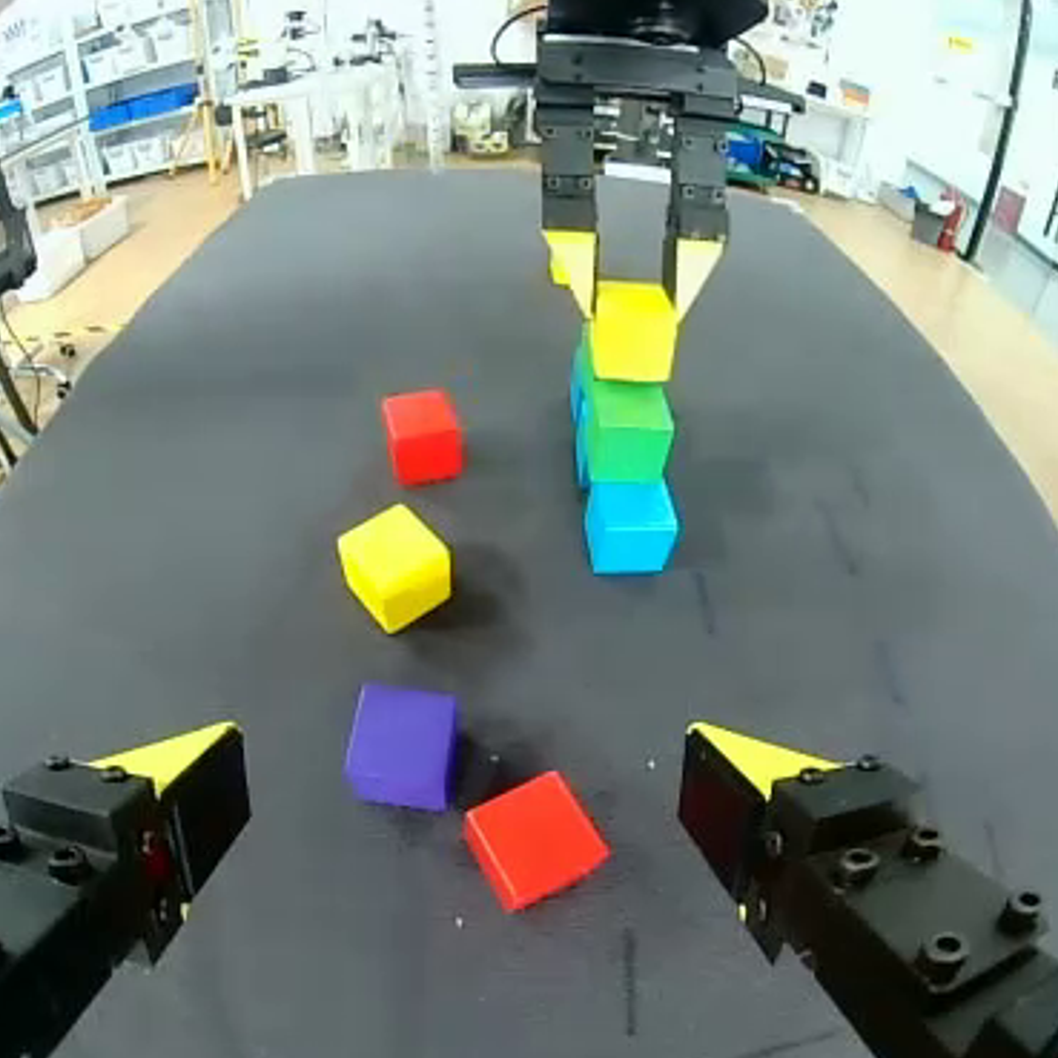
Seen from the wrist camera, is moving the blue cube seen at column 629, row 520 toward the purple cube seen at column 399, row 749 a move to the right or to the left? Left.
To get to the blue cube seen at column 629, row 520 in this view, which way must the yellow cube seen at column 394, row 563 slide, left or right? Right.
Looking at this image, is the blue cube seen at column 629, row 520 placed to the right or the left of the red cube seen at column 420, row 420? Right.
would the purple cube seen at column 399, row 749 travel farther from the camera or closer to it on its way to the red cube seen at column 420, row 420? Farther.
Would a 88mm gap between the fingers be too small for the yellow cube seen at column 394, row 563? Write 1 for yes and 0 for no. 0
